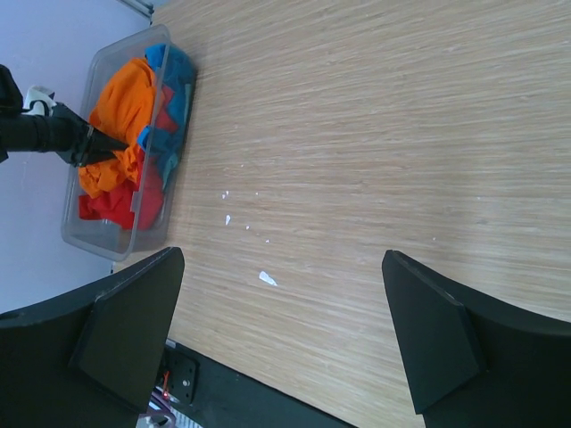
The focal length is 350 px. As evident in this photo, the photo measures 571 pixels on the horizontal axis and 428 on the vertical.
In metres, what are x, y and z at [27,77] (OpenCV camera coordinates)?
(-0.522, -0.274, 0.694)

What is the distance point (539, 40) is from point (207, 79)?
1.676 feet

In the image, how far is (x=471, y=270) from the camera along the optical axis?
1.138ft

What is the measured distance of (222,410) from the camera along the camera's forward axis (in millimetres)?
518

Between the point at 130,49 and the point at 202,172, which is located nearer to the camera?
the point at 202,172

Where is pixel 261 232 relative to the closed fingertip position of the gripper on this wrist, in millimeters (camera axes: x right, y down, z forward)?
(-34, 10, 372)

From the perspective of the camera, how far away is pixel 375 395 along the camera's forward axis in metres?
0.389

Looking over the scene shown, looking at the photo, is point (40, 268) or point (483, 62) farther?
point (40, 268)

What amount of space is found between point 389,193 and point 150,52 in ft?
1.698

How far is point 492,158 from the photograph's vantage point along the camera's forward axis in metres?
0.347

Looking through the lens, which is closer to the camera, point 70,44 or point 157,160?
point 157,160

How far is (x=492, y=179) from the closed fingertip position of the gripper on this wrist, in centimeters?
29.0

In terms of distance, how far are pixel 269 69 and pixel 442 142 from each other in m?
0.305

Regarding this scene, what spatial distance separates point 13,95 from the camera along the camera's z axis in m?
0.501

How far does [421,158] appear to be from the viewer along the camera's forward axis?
0.391 meters

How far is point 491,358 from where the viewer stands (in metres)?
0.070

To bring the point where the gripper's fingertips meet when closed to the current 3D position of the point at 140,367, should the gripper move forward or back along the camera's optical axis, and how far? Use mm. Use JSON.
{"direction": "back", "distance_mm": 41}

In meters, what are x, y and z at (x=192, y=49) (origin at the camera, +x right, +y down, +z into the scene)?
(-0.189, -0.329, 0.695)

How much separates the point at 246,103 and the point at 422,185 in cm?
32.5

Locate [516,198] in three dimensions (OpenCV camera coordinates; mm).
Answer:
(219, -15, 331)

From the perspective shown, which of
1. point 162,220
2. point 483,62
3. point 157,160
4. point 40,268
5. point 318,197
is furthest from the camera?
point 40,268

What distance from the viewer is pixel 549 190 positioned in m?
0.316

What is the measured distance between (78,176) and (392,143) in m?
0.667

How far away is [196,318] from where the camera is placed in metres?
0.584

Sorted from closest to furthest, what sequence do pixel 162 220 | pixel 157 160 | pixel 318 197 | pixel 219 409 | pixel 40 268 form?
1. pixel 318 197
2. pixel 219 409
3. pixel 157 160
4. pixel 162 220
5. pixel 40 268

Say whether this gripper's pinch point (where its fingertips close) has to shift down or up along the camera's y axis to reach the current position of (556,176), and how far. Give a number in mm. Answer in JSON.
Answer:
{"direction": "up", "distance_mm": 51}

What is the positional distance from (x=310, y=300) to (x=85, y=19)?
78.8cm
